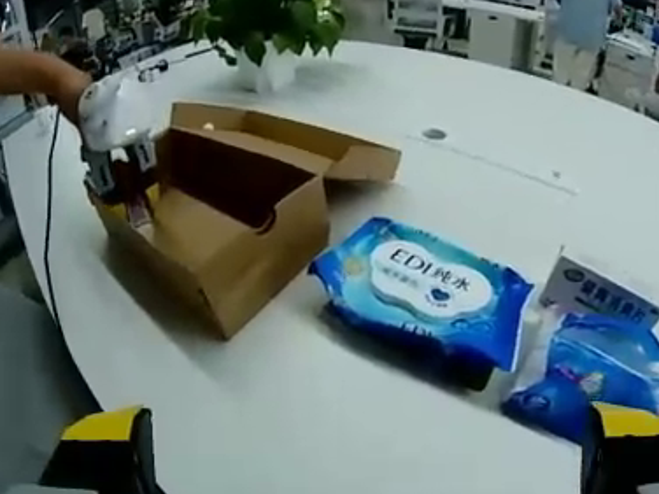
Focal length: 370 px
**Question:** Which is horizontally closer to the image's right edge, the potted plant or the blue wipes pack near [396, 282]?
**Answer:** the blue wipes pack

**Question:** The arm sets a ruler down so it separates the blue wipes pack from the potted plant. Which side of the ruler is the potted plant on in the image, right or left?
**Answer:** left

**Question:** Would a person facing the camera need to reach to their left to get the box near [581, 284]?
**Answer:** yes

**Question:** If this photo were flipped left-to-right, on which side would the box near [581, 284] appear, right or left?
**Answer:** left

